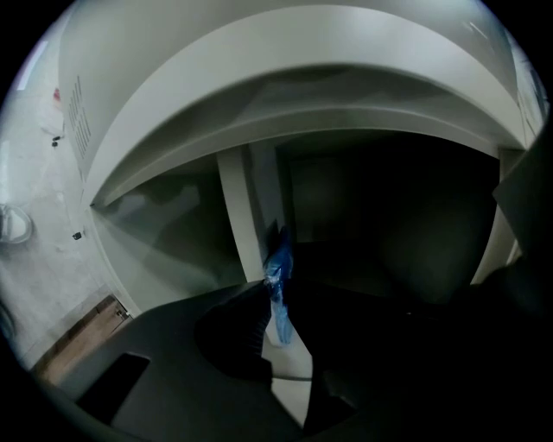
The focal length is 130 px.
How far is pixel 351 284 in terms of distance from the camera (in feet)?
0.85

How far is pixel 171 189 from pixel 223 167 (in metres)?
0.20

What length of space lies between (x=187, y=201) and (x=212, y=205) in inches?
3.28

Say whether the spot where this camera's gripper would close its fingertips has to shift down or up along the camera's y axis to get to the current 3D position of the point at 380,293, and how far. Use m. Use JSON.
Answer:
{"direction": "down", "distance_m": 0.104}

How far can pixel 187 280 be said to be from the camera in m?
0.24

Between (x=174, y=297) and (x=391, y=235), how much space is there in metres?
0.48

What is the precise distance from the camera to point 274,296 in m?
0.10

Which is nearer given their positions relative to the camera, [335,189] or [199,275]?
[199,275]

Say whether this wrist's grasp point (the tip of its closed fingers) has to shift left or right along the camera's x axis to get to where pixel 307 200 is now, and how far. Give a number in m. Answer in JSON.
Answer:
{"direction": "right", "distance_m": 0.092}

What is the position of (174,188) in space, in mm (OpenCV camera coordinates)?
(-205, -63, 218)

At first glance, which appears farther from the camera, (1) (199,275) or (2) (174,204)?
(1) (199,275)

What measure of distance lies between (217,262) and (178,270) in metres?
0.13

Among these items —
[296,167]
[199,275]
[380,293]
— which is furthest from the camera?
[296,167]

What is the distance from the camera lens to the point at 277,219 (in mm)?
185

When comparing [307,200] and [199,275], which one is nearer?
[199,275]

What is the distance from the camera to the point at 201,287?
0.28 meters

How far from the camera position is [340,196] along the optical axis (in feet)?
1.34

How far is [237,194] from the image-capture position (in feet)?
0.35

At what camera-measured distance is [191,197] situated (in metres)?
0.26

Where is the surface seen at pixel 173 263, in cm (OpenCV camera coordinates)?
(-20.8, 8.8, 21.3)

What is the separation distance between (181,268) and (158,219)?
11.4 cm

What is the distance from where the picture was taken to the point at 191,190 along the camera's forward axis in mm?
262

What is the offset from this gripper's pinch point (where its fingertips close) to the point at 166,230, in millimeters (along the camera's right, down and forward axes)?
(-219, -34, 94)

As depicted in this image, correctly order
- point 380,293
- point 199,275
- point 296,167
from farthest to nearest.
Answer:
point 296,167 > point 199,275 > point 380,293

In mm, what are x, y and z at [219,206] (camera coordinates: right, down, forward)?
(-172, -39, 365)

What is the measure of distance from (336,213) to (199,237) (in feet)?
1.39

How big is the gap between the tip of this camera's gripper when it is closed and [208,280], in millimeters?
293
